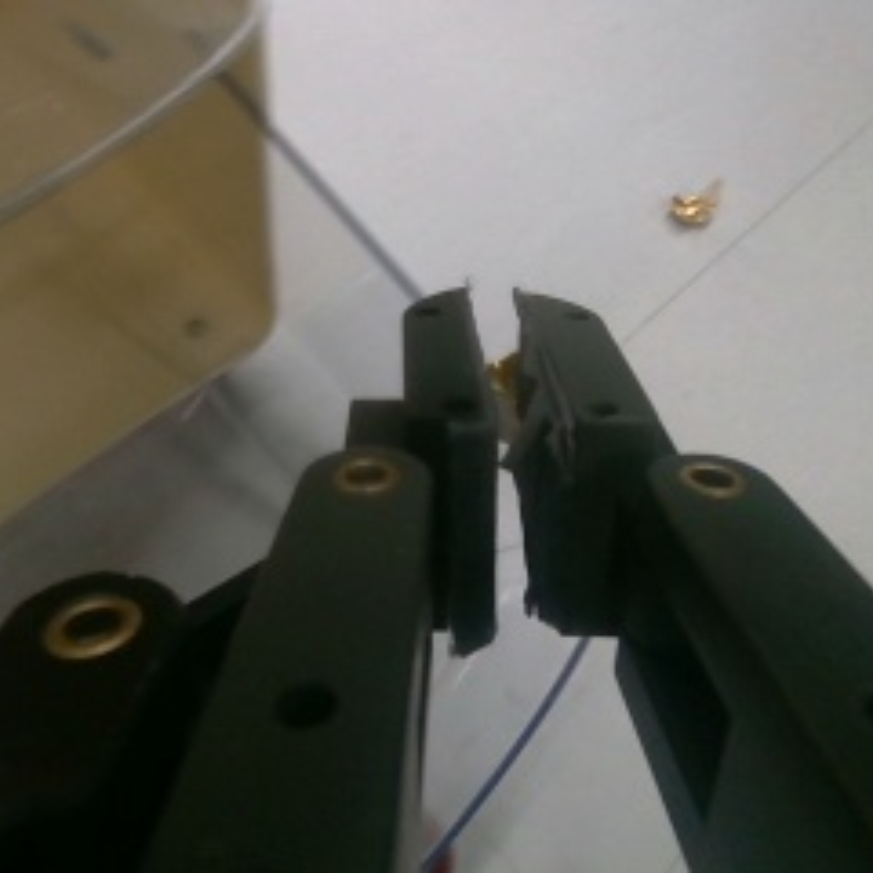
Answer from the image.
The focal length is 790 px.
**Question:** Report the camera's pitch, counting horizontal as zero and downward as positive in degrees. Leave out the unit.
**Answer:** 64

